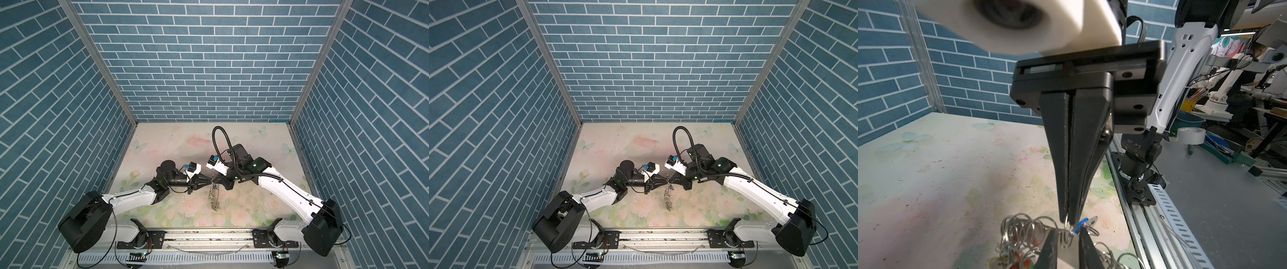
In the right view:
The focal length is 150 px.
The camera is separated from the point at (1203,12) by 25.5 cm.
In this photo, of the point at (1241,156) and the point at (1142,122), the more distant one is the point at (1241,156).
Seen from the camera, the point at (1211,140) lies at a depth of 64.5 cm.
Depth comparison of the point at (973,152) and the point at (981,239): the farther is the point at (973,152).
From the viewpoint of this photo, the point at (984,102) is 66.2 cm away.
